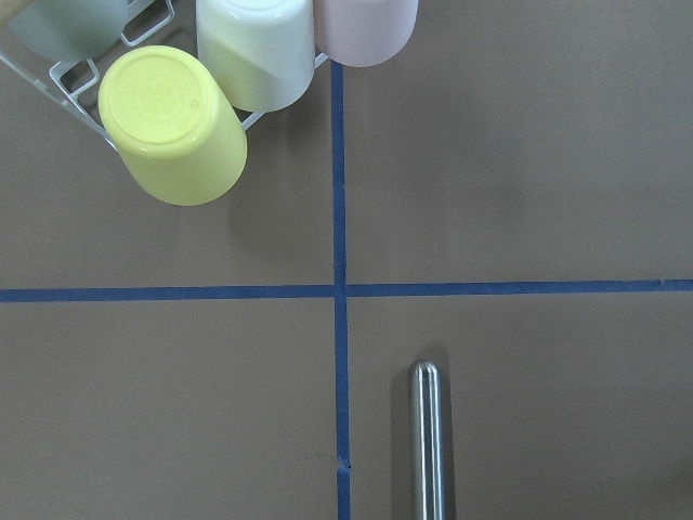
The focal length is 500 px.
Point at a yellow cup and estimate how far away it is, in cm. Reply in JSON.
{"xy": [171, 125], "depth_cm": 24.3}
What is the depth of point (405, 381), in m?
0.398
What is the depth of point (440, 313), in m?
0.403
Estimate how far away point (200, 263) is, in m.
0.394
